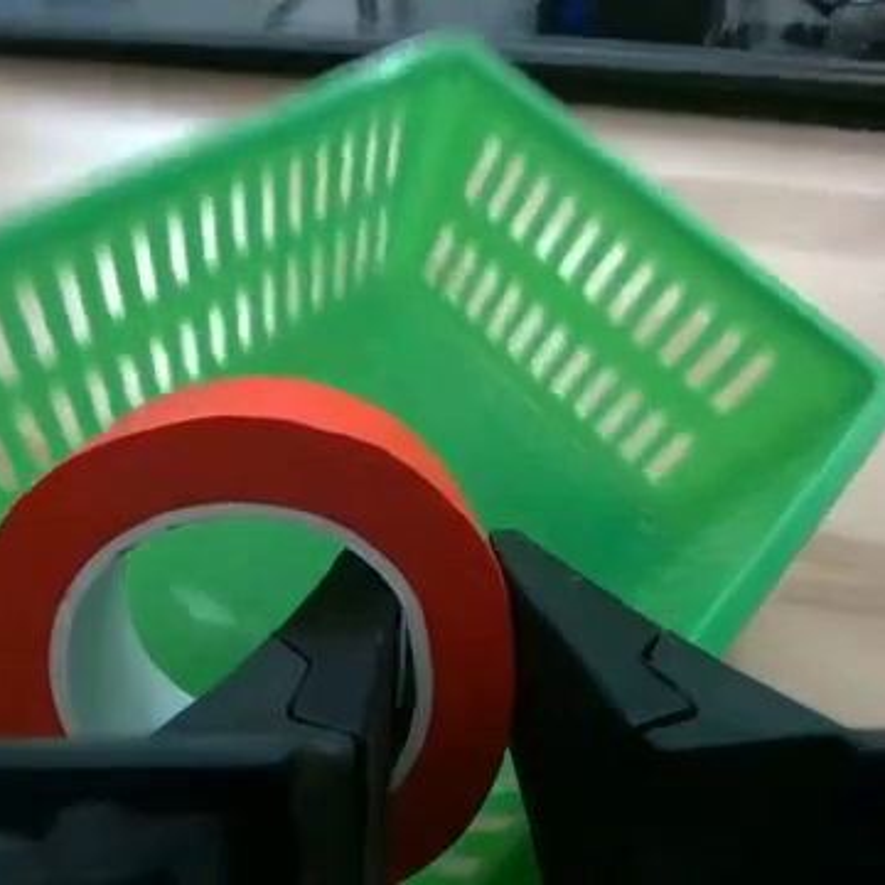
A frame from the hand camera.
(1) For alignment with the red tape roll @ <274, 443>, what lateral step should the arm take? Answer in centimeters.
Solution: Should be 2.1 centimeters left.
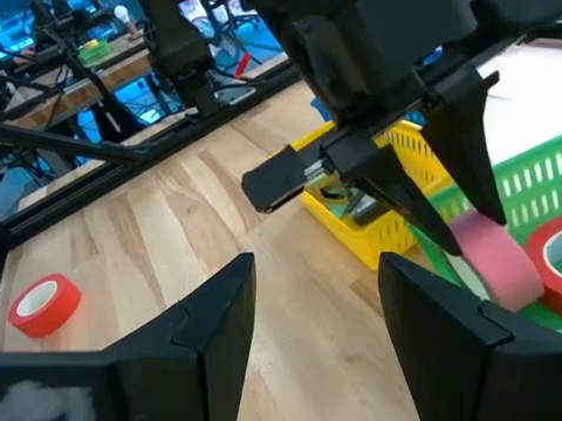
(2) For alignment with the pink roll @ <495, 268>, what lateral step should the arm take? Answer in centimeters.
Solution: Should be 9.8 centimeters right.
